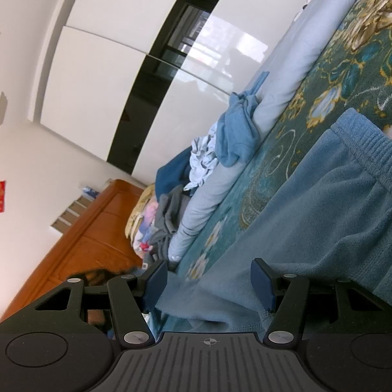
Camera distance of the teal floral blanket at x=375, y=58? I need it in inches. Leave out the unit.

6.0

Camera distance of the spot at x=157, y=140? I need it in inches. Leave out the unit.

78.3

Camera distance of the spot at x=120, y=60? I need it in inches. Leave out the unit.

66.2

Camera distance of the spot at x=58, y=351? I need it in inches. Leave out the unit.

1.7

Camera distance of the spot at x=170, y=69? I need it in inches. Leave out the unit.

65.4

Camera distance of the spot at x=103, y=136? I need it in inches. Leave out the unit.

82.1

